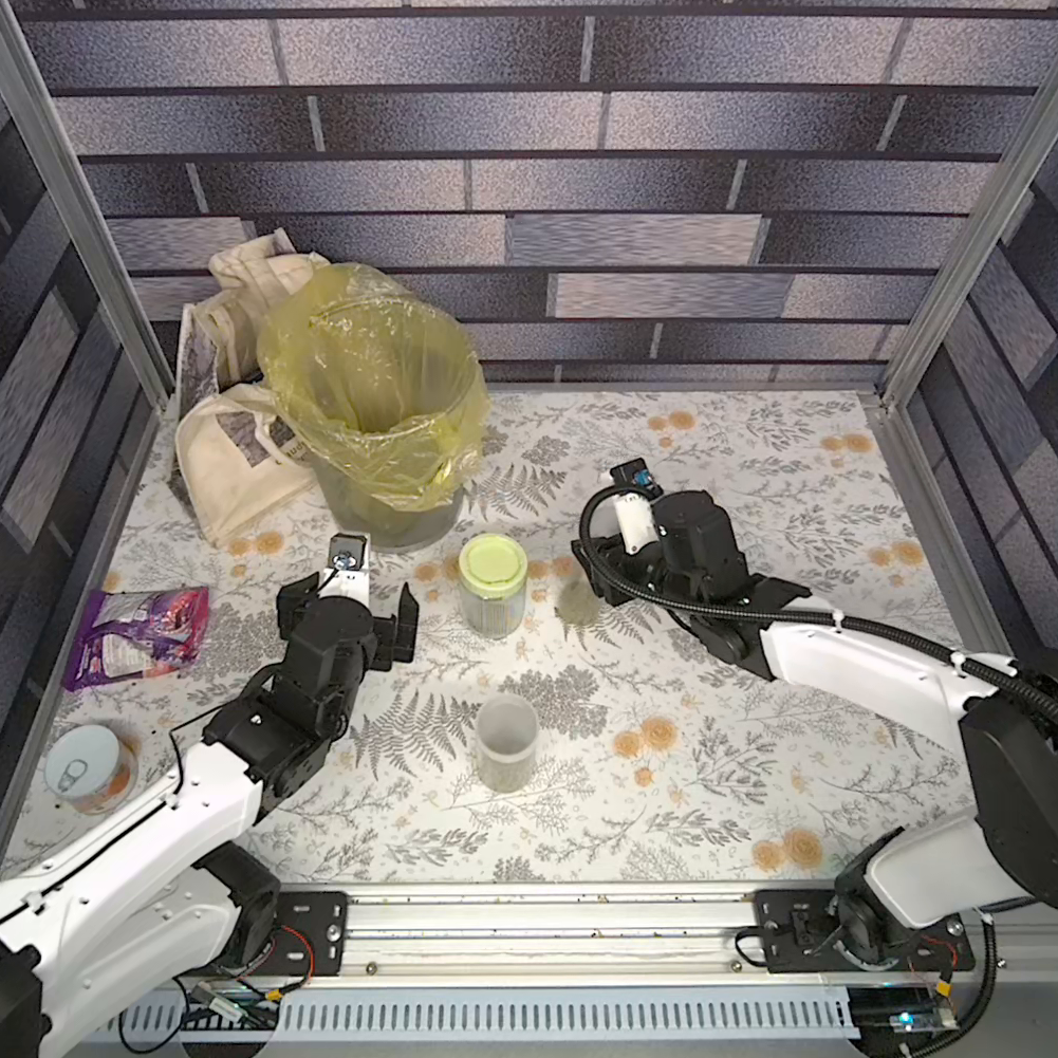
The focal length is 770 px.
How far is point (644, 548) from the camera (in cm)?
79.3
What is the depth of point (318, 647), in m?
0.61
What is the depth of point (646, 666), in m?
0.94
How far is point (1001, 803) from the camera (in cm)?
45.9
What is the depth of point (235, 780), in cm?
56.1
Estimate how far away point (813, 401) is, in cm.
122.3
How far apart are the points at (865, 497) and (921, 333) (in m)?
0.27
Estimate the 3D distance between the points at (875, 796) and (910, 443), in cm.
61.2
